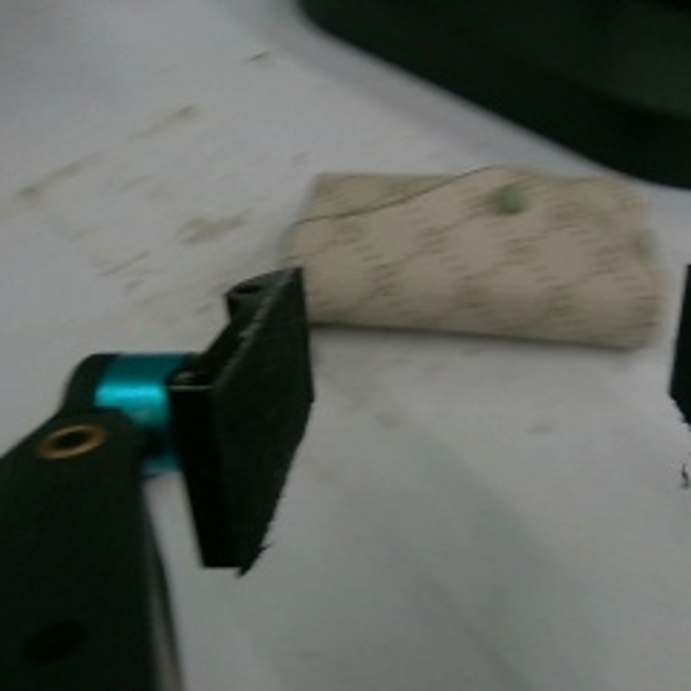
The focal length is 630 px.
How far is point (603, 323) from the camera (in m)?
0.172
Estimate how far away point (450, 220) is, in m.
0.176
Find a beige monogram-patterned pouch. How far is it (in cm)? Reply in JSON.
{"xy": [499, 251], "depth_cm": 17.3}
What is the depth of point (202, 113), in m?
0.262
